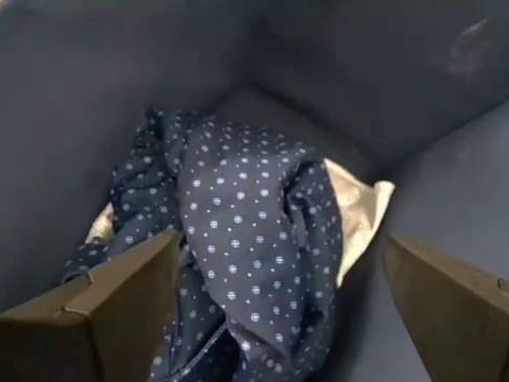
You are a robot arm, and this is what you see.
Relative to the end effector, the navy dotted cloth at (251, 224) falls on the left.
Measured from the fingertips, the pale cloth at (363, 207) is eleven inches away.
The remaining forward travel before the fingers are even with the navy dotted cloth at (251, 224) is four inches.
